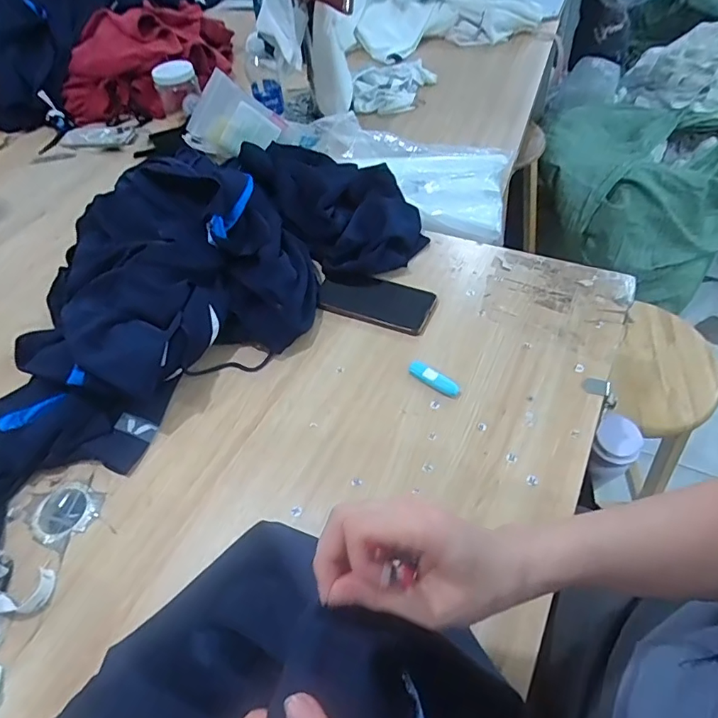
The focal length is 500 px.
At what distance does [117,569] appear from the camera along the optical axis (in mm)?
509

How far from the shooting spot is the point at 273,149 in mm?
827

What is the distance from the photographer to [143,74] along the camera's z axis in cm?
113.7

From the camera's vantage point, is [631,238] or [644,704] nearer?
[644,704]

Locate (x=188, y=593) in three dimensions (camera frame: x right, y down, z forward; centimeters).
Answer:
(-15.4, 21.2, 45.0)

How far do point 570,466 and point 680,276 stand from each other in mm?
1254

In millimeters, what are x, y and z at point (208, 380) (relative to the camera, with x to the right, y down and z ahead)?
(-195, 28, 644)

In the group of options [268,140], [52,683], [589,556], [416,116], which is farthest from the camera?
[416,116]

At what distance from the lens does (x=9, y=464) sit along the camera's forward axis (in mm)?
557

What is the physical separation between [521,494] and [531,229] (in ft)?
3.69

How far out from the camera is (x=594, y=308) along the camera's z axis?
65.6 centimetres

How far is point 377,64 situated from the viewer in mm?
1242

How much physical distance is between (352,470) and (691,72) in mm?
1679

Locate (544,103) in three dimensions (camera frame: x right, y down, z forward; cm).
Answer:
(67.7, -93.3, 181.5)

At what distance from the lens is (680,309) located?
1564 mm

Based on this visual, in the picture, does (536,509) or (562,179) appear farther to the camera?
(562,179)

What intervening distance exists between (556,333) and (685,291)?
3.880 feet

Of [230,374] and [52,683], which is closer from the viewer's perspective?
[52,683]

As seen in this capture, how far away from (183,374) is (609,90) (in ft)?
6.68

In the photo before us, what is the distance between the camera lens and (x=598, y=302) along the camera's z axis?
66.0 cm

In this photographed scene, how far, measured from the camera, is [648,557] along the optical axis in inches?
12.40

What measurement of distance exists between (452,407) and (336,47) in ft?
2.32

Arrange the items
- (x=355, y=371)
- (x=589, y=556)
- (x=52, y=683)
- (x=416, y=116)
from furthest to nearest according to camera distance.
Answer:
(x=416, y=116) > (x=355, y=371) > (x=52, y=683) > (x=589, y=556)
